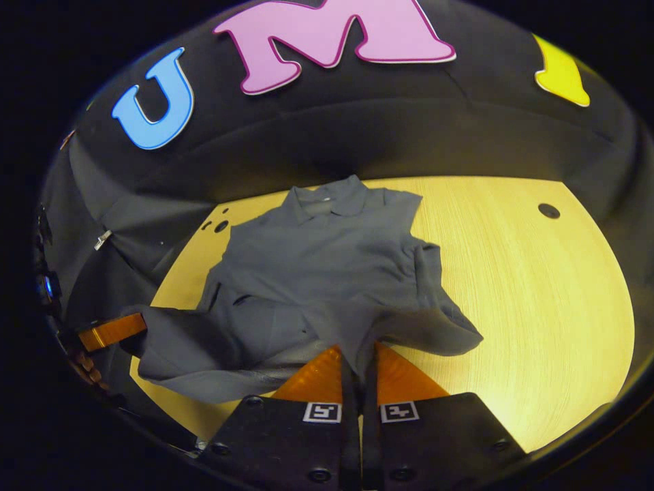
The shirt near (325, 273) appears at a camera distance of 13.6in.
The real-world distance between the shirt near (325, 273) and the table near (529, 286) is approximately 12.8in.
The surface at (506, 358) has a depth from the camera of 6.4in.
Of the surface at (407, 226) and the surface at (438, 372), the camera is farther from the surface at (407, 226).
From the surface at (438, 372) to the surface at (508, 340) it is 4.1in.
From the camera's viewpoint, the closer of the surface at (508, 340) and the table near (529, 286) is the surface at (508, 340).
